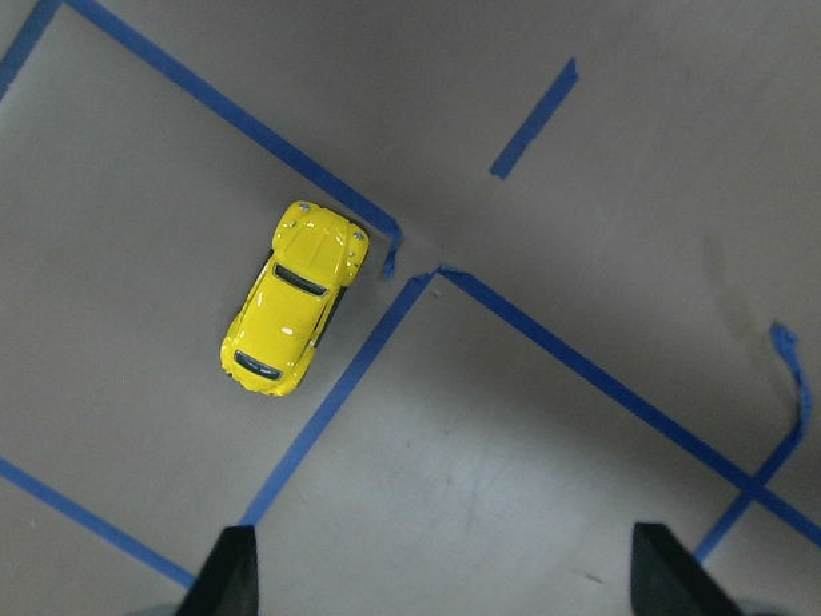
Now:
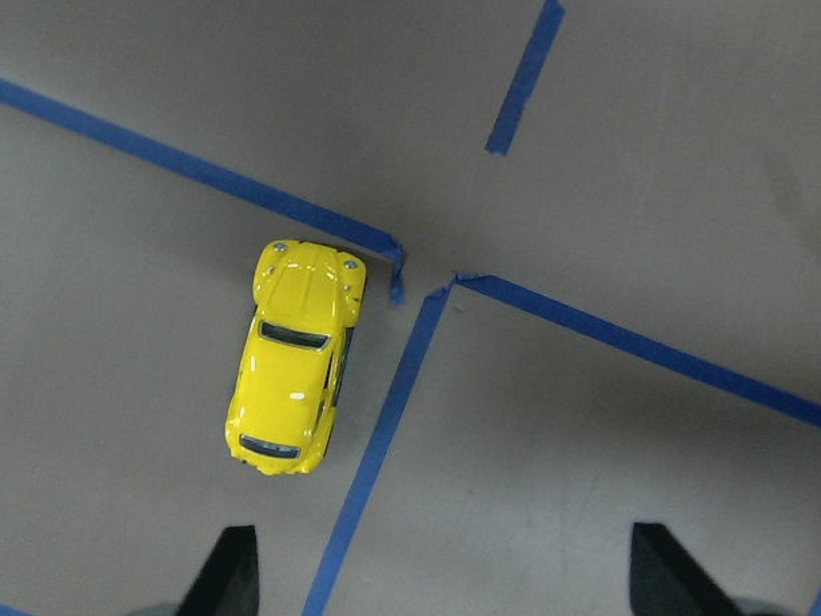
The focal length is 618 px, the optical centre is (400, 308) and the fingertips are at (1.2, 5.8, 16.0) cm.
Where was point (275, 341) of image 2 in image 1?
[284, 281]
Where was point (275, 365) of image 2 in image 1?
[279, 301]
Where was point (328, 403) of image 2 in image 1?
[312, 343]
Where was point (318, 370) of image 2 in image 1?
[313, 314]
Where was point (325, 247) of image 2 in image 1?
[340, 217]
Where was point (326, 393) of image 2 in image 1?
[314, 334]
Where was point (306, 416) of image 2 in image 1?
[293, 348]
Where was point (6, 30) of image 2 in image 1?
out of view
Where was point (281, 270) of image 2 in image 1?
[301, 226]
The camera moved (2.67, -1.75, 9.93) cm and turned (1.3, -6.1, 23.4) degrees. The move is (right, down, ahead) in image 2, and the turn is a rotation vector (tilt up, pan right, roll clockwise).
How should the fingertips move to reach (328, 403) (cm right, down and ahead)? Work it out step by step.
Match in image 1: (312, 343)
Lens distortion: small
Without the rotation = (312, 343) rotated by (-1.3, 6.1, -23.4) degrees = (400, 375)
Parallax in x = 400 − 328 = 72 px
Pixels from centre = 400 − 400 = 0 px
Depth = (focal length × move right − pixels from centre × move ahead) ÷ parallax = (618 × 2.67 − 0 × 9.93) ÷ 72 = (1650.06 − 0) ÷ 72 = 1650.06 ÷ 72 = 22.9 cm
Right of the camera = (x − centre x) × depth ÷ focal length = (328 − 400) × 22.9 ÷ 618 = -2.7 cm
Down from the camera = (y − centre y) × depth ÷ focal length = (403 − 308) × 22.9 ÷ 618 = 3.5 cm
Offset = (right, down, depth) − fingertips = (-2.7, 3.5, 22.9) − (1.2, 5.8, 16.0) = (-3.9, -2.3, 6.9) cm
Between the fingers? no
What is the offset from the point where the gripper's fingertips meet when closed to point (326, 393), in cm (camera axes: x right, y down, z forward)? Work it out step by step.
Match in image 1: (314, 334)
Lens distortion: small
Without the rotation = (314, 334) rotated by (-1.3, 6.1, -23.4) degrees = (399, 366)
Parallax in x = 399 − 326 = 73 px
Pixels from centre = 399 − 400 = -1 px
Depth = (focal length × move right − pixels from centre × move ahead) ÷ parallax = (618 × 2.67 − (-1) × 9.93) ÷ 73 = (1650.06 − (-9.93)) ÷ 73 = 1659.99 ÷ 73 = 22.7 cm
Right of the camera = (x − centre x) × depth ÷ focal length = (326 − 400) × 22.7 ÷ 618 = -2.7 cm
Down from the camera = (y − centre y) × depth ÷ focal length = (393 − 308) × 22.7 ÷ 618 = 3.1 cm
Offset = (right, down, depth) − fingertips = (-2.7, 3.1, 22.7) − (1.2, 5.8, 16.0) = (-3.9, -2.7, 6.7) cm
Between the fingers? no
